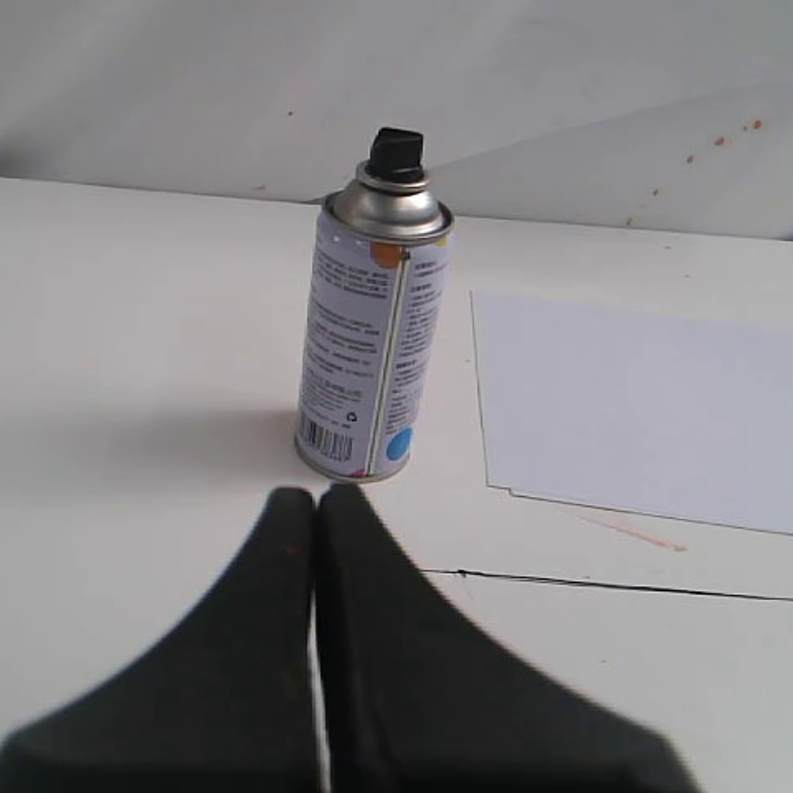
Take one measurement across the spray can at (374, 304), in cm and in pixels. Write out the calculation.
True size ≈ 5.7 cm
Opposite edges: (309, 295), (438, 314)
Size in pixels = √((438 − 309)² + (314 − 295)²) = 130 px
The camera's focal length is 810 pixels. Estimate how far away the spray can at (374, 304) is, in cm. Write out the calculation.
Depth = focal length × true size ÷ size in pixels = 810 × 5.7 ÷ 130 = 35.5 cm
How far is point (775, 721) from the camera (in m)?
0.310
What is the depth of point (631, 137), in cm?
65.4
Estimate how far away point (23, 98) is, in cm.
64.1
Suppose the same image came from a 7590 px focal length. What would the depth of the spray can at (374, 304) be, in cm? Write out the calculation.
Depth = focal length × true size ÷ size in pixels = 7590 × 5.7 ÷ 130 = 332.8 cm
